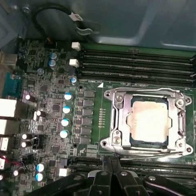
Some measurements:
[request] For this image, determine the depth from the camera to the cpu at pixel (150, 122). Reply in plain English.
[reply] 6.9 in or so.
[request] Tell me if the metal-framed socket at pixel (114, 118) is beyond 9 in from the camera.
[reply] no
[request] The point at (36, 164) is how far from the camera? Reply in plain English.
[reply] The point at (36, 164) sits about 6.9 in away.
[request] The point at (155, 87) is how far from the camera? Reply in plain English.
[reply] Depth: 7.4 in.
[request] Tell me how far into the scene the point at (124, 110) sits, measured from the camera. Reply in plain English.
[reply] Approximately 7.1 in.
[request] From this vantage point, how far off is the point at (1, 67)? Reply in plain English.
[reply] I'd say 6.8 in.
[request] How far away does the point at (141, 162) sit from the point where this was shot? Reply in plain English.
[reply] Roughly 6.8 in from the viewpoint.
